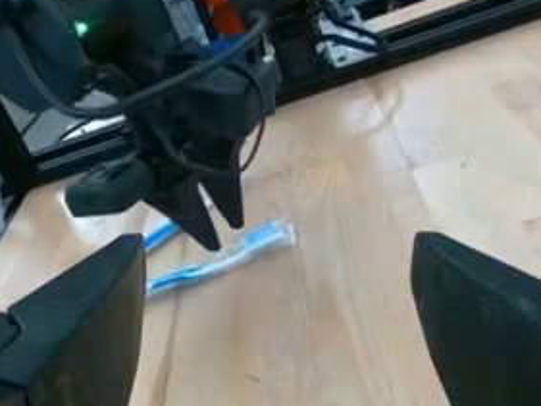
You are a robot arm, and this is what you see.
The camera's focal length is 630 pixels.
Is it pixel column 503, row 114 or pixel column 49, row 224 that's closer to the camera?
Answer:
pixel column 503, row 114
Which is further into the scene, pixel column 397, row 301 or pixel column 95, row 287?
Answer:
pixel column 397, row 301
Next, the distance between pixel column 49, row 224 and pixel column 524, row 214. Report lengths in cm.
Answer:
45.0
